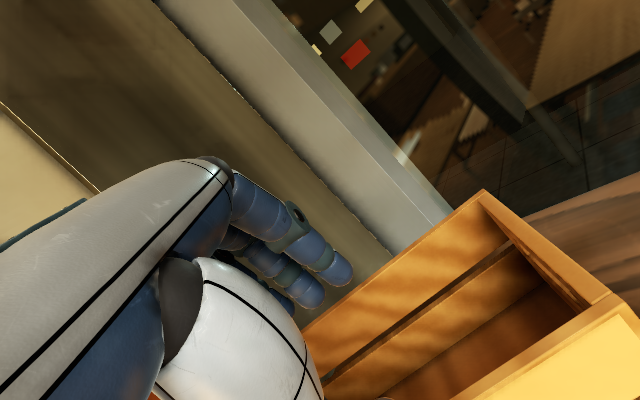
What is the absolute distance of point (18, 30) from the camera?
1.847 ft

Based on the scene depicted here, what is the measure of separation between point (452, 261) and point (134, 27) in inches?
26.36

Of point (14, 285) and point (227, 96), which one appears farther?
point (227, 96)

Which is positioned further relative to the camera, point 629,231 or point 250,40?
point 250,40

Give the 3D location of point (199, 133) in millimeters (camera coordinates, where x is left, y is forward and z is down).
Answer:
(200, 687, -110)

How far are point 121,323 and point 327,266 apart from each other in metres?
0.12

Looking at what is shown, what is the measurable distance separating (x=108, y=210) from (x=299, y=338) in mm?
48

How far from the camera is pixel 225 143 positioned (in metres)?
0.71

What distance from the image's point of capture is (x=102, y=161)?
0.56m

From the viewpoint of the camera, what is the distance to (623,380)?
0.14 m

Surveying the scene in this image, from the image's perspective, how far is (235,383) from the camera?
0.08m

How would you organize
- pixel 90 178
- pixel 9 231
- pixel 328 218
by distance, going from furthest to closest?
pixel 328 218, pixel 90 178, pixel 9 231

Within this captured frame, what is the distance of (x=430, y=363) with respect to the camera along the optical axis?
0.28 metres

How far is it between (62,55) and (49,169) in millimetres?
179

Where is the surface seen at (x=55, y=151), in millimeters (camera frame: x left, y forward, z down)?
(337, 528, -62)

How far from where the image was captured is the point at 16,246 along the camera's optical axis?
7.1 centimetres

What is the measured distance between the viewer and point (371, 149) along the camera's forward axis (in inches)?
30.56

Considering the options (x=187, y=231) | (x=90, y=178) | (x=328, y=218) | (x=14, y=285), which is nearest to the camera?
(x=14, y=285)

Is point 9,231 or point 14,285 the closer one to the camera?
point 14,285

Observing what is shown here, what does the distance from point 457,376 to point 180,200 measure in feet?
0.74

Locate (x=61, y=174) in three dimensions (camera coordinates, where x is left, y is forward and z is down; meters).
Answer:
(0.334, 0.535, -0.033)

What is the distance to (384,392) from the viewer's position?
294 millimetres

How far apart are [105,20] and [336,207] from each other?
510mm
